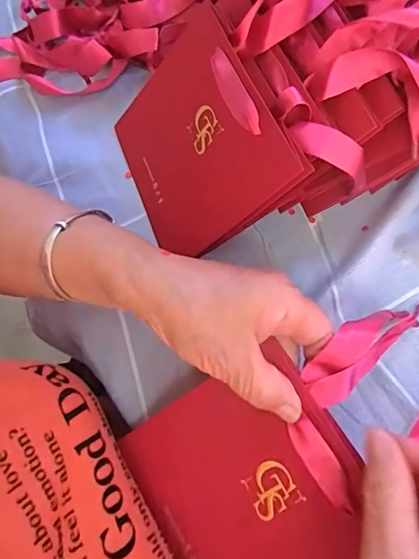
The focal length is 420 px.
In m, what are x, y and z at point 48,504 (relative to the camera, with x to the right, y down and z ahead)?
(-0.076, 0.104, 0.240)

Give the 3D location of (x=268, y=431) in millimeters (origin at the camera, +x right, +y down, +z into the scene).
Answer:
(36, 82, 258)

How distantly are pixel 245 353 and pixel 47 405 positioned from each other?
0.372 feet

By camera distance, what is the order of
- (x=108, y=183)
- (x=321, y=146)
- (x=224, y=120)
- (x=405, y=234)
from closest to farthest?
(x=321, y=146) → (x=224, y=120) → (x=405, y=234) → (x=108, y=183)

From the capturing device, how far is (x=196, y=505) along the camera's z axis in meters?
0.282

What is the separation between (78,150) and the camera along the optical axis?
1.141ft

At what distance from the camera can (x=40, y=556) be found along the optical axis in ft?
0.749

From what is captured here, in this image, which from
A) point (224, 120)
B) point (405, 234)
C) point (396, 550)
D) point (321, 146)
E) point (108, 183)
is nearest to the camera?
point (396, 550)

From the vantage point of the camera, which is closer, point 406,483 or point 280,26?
point 406,483

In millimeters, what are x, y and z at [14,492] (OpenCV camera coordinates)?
(-89, 95, 233)

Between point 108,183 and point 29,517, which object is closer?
point 29,517

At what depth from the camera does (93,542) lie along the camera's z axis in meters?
0.252

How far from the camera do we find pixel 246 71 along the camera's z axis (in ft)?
0.807

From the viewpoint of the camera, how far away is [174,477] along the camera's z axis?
0.286m

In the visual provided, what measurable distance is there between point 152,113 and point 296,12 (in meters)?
0.133

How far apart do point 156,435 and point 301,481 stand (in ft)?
0.298

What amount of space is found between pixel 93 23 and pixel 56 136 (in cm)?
10.7

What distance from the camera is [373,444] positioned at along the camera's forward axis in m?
0.214

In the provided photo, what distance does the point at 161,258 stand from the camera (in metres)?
0.241

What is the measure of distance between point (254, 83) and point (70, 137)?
0.180 meters

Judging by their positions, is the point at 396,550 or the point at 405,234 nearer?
the point at 396,550

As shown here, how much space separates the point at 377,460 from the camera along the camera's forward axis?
0.210 metres

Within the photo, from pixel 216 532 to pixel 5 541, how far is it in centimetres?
11.4
